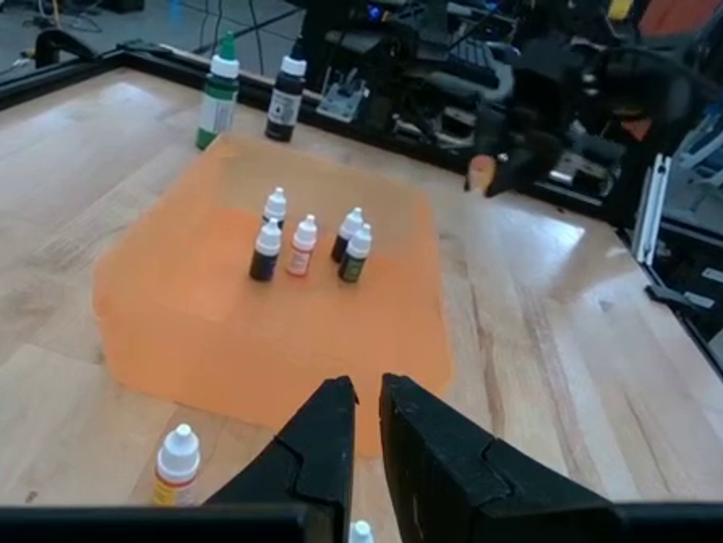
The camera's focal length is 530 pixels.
In which lateral direction, left or right, does the small dark bottle @ x=268, y=242 sit relative to the gripper?
A) left B) right

A

Robot self-check: advance 400 millimeters in gripper direction; still short of the small dark bottle @ x=268, y=242?
A) Yes B) No

B

